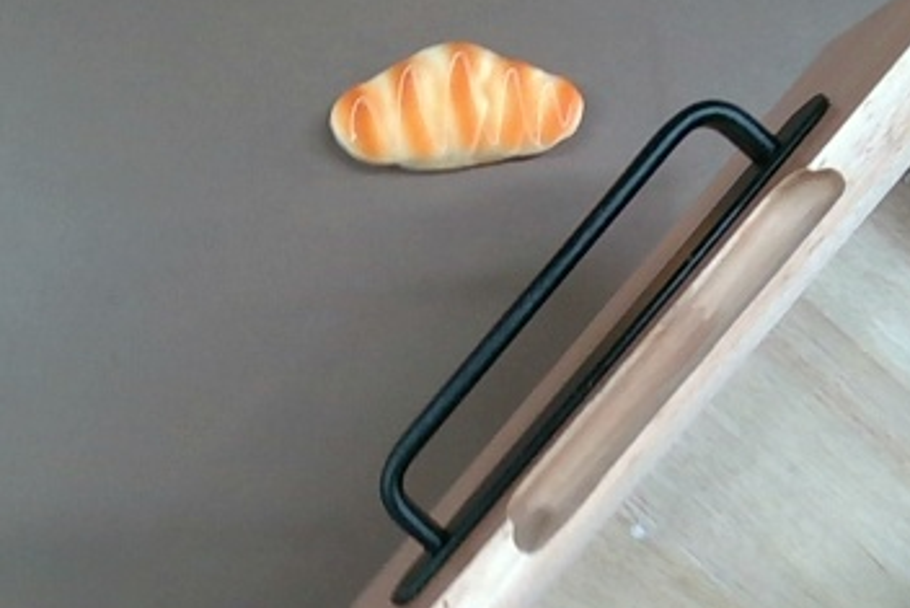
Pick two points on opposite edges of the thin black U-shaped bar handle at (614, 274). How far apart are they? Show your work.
True size ≈ 16.5 cm
Opposite edges: (401, 527), (750, 114)
Size in pixels = √((750 - 401)² + (527 - 114)²) = 541 px
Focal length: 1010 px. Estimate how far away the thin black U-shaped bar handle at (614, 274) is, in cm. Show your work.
Depth = focal length · true size / size in pixels = 1010 · 16.5 / 541 = 30.8 cm
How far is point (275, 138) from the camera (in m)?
0.546
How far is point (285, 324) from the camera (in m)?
0.556
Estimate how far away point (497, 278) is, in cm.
56.1
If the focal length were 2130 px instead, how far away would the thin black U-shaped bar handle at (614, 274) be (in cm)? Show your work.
Depth = focal length · true size / size in pixels = 2130 · 16.5 / 541 = 65.0 cm
